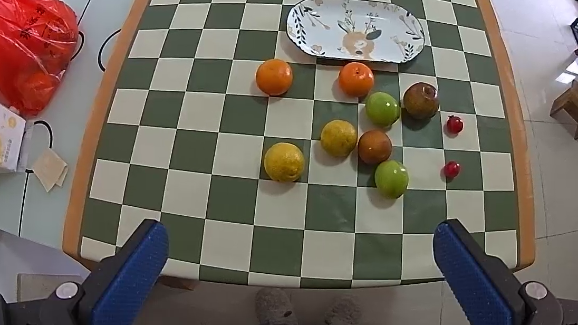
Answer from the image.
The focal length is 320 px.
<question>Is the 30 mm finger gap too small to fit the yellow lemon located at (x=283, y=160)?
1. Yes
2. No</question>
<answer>1. Yes</answer>
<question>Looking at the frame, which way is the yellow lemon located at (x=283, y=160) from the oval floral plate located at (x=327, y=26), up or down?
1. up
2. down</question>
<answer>2. down</answer>
